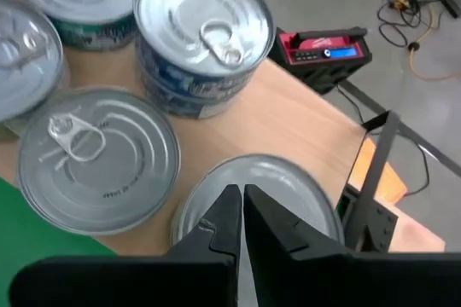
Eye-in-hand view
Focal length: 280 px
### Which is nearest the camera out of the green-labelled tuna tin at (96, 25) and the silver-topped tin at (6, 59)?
silver-topped tin

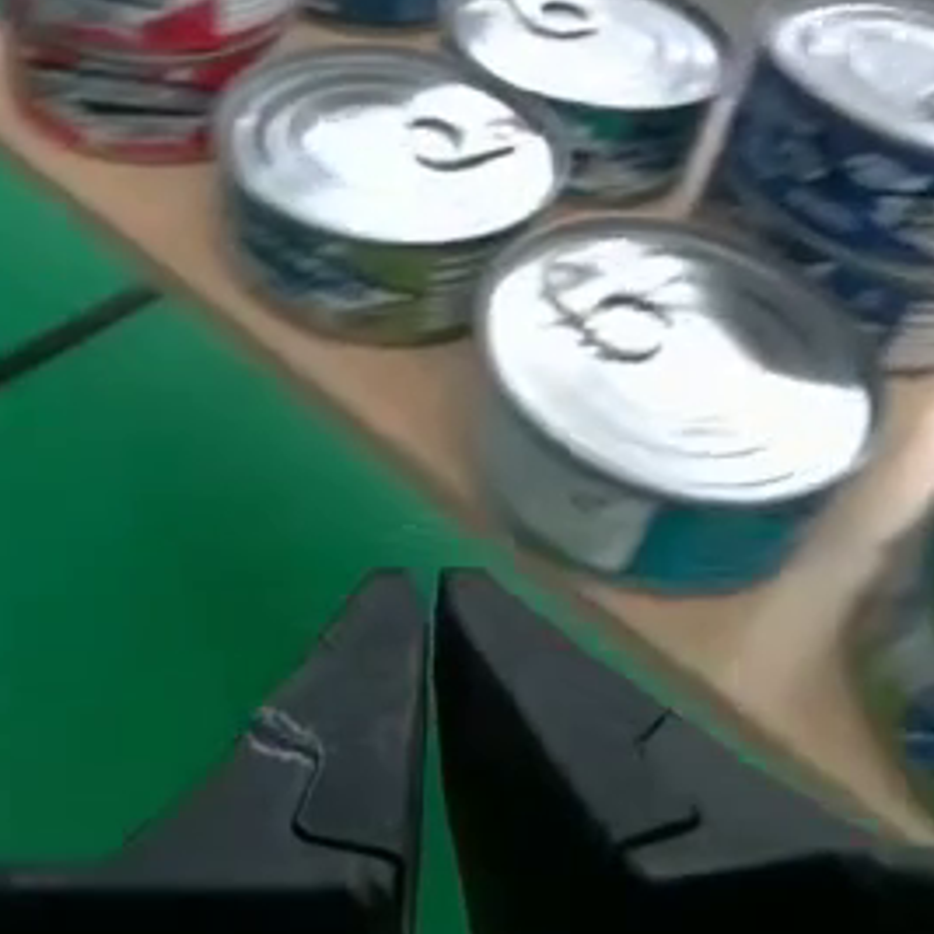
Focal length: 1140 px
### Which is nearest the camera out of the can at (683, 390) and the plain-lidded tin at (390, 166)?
can

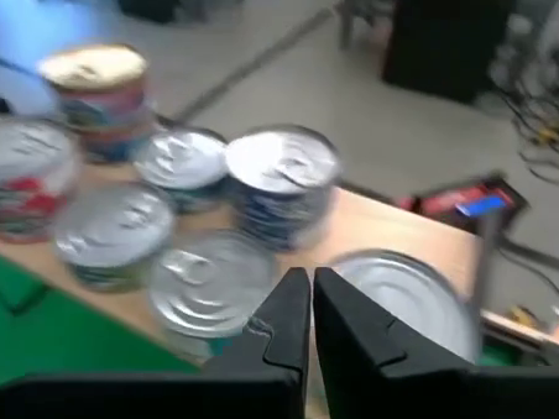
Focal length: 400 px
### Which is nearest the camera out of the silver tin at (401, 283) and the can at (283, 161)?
silver tin

